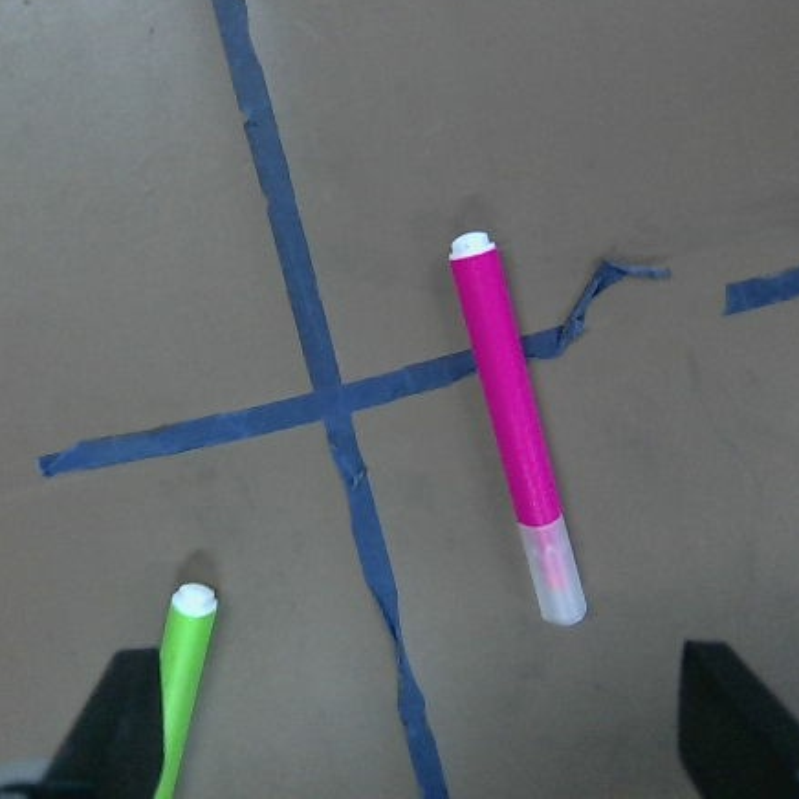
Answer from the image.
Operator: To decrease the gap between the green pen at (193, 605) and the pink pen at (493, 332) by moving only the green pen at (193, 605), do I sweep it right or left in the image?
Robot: Right.
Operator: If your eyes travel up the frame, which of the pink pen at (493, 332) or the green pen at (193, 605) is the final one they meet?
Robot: The pink pen.
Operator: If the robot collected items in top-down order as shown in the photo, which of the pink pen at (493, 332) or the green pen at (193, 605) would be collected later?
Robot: The green pen.
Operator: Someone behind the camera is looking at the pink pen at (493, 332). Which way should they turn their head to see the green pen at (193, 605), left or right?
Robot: Left.
